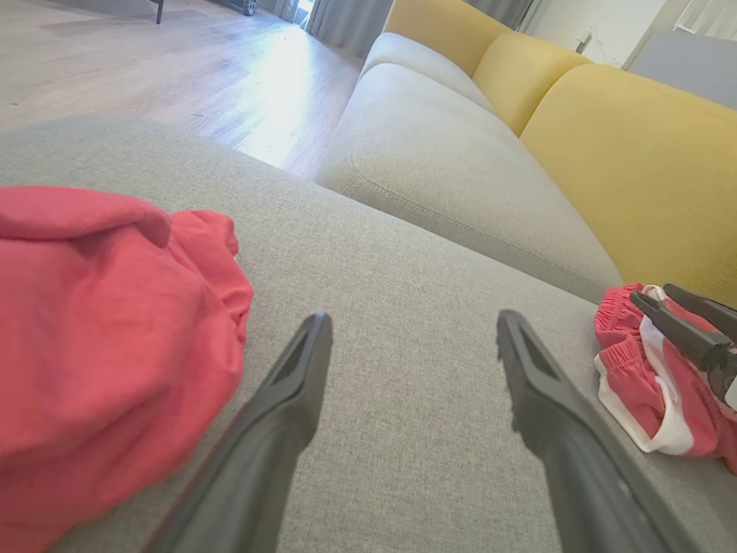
Relative to the surface at column 602, row 92, how far back does the surface at column 314, row 40 sit?
[A] 357.0 centimetres
[B] 205.0 centimetres
[C] 621.8 centimetres
[D] 117.7 centimetres
=> B
depth of the surface at column 530, row 470
[A] 103.7 centimetres
[B] 224.8 centimetres
[C] 47.8 centimetres
[D] 22.1 centimetres
=> D
Does the pale seat cushion near column 446, row 151 appear closer to the camera than the surface at column 77, row 361 in this picture?
[A] Yes
[B] No
=> B
the surface at column 378, row 370 or the surface at column 288, row 257 nearer to camera
[A] the surface at column 288, row 257
[B] the surface at column 378, row 370
=> B
How far does the camera sit from the surface at column 95, row 304?
[A] 23.1 centimetres
[B] 12.4 centimetres
=> B
how far is the surface at column 288, row 257 from the surface at column 530, row 470 in real life
[A] 20.3 centimetres
[B] 32.2 centimetres
[C] 12.8 centimetres
=> A
